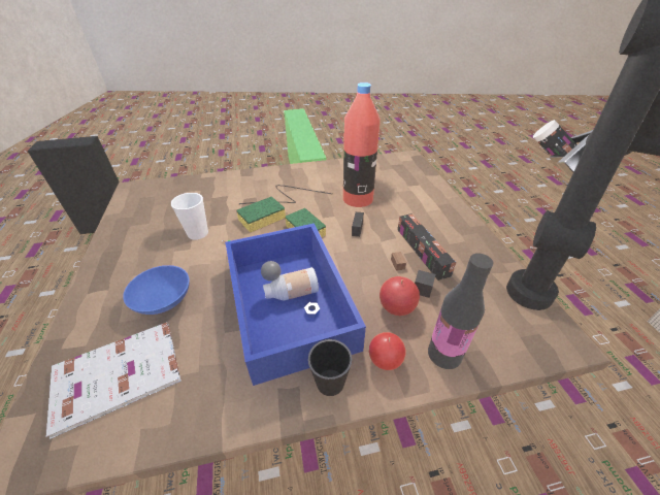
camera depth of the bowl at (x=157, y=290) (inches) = 28.6
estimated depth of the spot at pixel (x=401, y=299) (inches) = 24.8
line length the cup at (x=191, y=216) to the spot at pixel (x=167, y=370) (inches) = 14.3
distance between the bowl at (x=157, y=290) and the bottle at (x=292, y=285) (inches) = 11.8
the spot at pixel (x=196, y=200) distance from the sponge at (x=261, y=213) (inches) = 6.3
